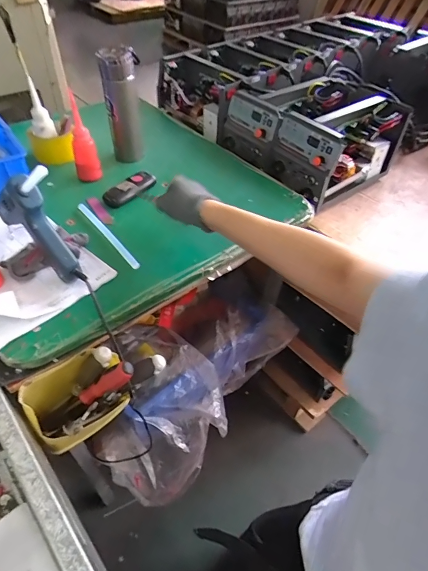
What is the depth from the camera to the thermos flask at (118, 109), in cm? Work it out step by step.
Edges: (115, 46), (137, 161)
Actual size parallel to the image plane ≈ 23.9 cm
Apparent size = √((137 - 115)² + (161 - 46)²) = 117 px
Focal length ≈ 370 px
Depth = focal length × actual size / apparent size = 370 × 23.9 / 117 = 75.6 cm
